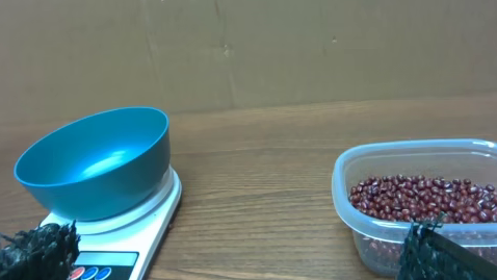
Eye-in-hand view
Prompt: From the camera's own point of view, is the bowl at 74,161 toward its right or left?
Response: left

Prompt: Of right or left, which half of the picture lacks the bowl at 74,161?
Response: right

